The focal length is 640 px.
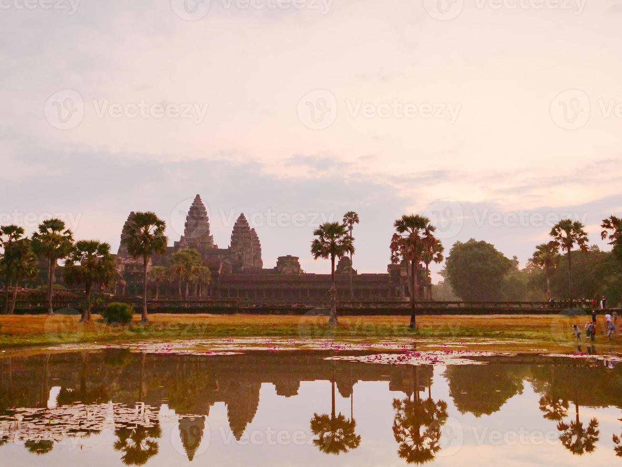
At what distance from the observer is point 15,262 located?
177ft

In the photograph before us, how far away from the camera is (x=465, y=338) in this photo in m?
41.8

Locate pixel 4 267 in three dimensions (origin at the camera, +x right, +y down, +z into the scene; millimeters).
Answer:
(-25848, 2874, 54125)

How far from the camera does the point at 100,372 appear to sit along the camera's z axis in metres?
23.1

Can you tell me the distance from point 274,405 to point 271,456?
4.92 m

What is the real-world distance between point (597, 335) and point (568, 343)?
16.5 ft

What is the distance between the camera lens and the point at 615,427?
45.9 feet

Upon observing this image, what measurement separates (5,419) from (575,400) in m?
14.4

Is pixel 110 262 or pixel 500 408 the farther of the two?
pixel 110 262

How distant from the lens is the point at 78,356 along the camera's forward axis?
29.1m

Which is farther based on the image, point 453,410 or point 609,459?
point 453,410

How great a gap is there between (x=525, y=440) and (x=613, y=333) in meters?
28.8

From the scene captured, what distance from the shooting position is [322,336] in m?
43.8

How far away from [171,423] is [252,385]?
6.24 metres

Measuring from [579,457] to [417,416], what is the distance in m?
4.41

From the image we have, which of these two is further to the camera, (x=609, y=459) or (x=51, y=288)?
(x=51, y=288)

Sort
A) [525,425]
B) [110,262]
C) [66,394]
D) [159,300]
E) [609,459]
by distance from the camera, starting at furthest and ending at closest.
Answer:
[159,300] > [110,262] > [66,394] > [525,425] > [609,459]

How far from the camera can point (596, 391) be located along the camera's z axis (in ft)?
61.3

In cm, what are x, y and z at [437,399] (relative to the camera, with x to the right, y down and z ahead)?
(346, 455, 1758)

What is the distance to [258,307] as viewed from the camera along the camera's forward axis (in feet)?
188

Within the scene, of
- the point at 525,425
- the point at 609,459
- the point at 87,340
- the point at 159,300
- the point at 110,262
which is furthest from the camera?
the point at 159,300

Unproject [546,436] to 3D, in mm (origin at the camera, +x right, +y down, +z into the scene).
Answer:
(4946, 4261, 13453)

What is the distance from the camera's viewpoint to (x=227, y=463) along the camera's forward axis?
39.0 feet
